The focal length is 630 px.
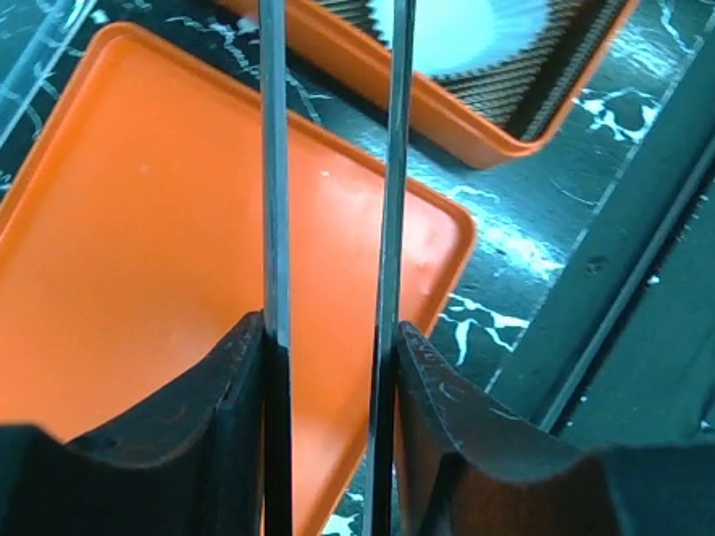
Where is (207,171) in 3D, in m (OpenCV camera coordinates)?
(-0.072, -0.046, 0.300)

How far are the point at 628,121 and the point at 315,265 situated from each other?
0.175 meters

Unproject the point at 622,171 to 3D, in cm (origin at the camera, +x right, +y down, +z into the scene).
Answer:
(13.5, -4.9, 32.1)

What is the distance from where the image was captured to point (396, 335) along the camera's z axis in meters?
0.130

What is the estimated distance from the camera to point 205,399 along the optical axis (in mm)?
93

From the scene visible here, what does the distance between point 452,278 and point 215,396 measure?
221mm

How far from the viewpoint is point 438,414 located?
0.089 metres

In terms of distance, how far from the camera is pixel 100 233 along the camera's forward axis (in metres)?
0.297

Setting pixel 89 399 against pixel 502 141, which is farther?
pixel 89 399

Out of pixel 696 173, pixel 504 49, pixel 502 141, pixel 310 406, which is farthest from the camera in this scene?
pixel 696 173

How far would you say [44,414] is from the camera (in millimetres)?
297

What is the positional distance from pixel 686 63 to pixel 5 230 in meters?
0.348

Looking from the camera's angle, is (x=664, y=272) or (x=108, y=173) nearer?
(x=108, y=173)

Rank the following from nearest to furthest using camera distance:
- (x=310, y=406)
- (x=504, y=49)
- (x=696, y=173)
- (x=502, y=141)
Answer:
(x=502, y=141), (x=504, y=49), (x=310, y=406), (x=696, y=173)

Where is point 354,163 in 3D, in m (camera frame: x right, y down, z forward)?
(-0.002, -0.051, 0.307)

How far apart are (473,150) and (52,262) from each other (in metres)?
0.204

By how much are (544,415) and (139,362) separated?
20.4 centimetres

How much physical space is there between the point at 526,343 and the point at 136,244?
200 millimetres

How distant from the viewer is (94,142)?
0.295 metres

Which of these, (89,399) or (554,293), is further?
(554,293)

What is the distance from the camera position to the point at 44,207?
29.4 cm

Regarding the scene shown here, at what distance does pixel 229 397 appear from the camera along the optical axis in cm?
9.4

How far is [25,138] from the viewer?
29.2cm
